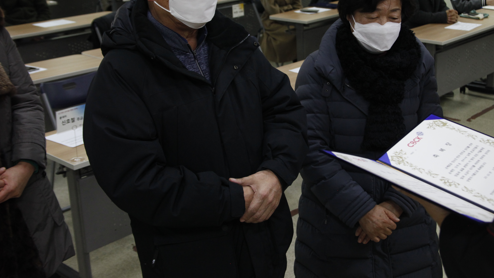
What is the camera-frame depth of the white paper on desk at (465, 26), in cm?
501.2
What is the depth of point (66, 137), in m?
2.656
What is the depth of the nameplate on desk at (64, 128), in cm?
268.2
